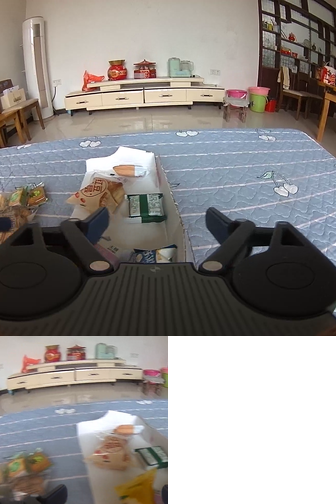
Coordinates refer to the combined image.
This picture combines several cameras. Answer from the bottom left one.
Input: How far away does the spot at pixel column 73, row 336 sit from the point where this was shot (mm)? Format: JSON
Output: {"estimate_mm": 2519}
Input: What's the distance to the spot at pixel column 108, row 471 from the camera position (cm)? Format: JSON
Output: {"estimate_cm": 28.3}
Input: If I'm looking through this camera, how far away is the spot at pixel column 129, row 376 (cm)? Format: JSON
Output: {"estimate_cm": 266.3}
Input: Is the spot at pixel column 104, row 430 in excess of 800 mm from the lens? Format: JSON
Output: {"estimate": false}
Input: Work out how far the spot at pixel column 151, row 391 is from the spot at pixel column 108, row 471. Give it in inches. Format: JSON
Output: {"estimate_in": 89.4}
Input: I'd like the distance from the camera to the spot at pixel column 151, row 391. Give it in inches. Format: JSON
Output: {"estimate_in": 89.6}
